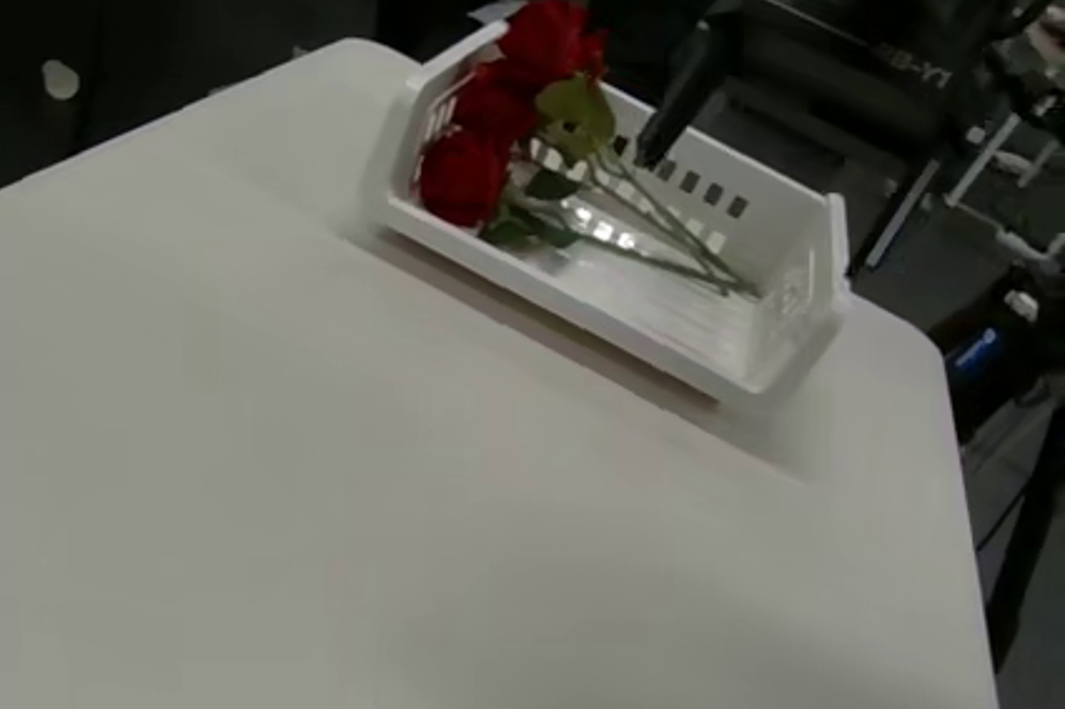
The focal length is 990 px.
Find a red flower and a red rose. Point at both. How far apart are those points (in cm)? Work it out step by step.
Red flower: pixel (550, 38), depth ≈ 78.4 cm
Red rose: pixel (462, 179), depth ≈ 78.6 cm
Difference across the image ≈ 13.2 cm
Depth difference = 78.6 - 78.4 = 0.2 cm
Total distance = sqrt(difference across the image^2 + depth difference^2) = sqrt(13.2^2 + 0.2^2) = 13.2 cm
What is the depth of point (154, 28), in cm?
258.1
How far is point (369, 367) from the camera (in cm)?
64.3
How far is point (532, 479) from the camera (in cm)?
61.5
